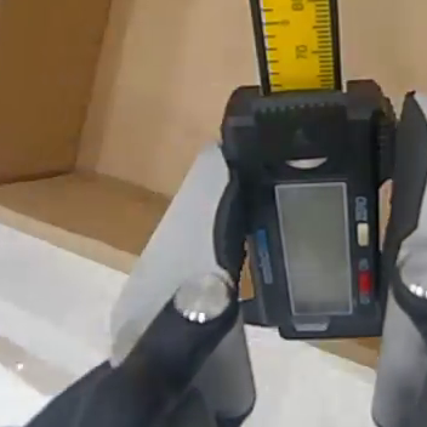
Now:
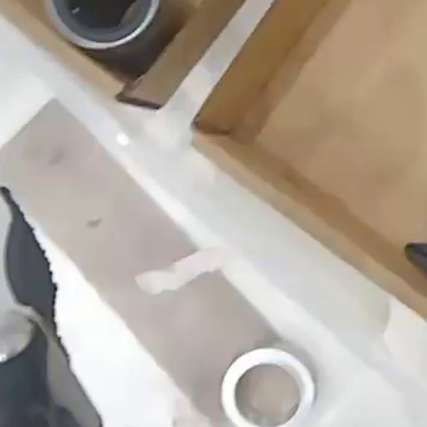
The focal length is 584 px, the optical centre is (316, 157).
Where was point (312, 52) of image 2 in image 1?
[120, 57]
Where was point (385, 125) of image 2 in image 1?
[219, 106]
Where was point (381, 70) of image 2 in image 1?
[194, 47]
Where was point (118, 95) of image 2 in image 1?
out of view
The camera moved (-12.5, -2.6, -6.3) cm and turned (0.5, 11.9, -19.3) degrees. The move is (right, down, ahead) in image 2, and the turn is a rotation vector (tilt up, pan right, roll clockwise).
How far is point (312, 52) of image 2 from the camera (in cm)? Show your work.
Same point in image 1: (120, 57)
Lens distortion: small
With the camera's turn undone = (120, 57) rotated by (-0.5, -11.9, 19.3) degrees = (25, -33)
Parallax in x = 25 - 312 = -287 px
Pixels from centre = 25 - 316 = -291 px
Depth = (focal length * move right - pixels from centre * move ahead) / parallax = (584 * (-12.5) - (-291) * (-6.3)) / (-287) = (-7300 - 1833.3) / (-287) = -9133.3 / (-287) = 31.8 cm
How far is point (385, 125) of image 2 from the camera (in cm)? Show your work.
Same point in image 1: (219, 106)
Lens distortion: small
With the camera's turn undone = (219, 106) rotated by (-0.5, -11.9, 19.3) degrees = (114, 57)
Parallax in x = 114 - 385 = -271 px
Pixels from centre = 114 - 316 = -202 px
Depth = (focal length * move right - pixels from centre * move ahead) / parallax = (584 * (-12.5) - (-202) * (-6.3)) / (-271) = (-7300 - 1272.6) / (-271) = -8572.6 / (-271) = 31.6 cm
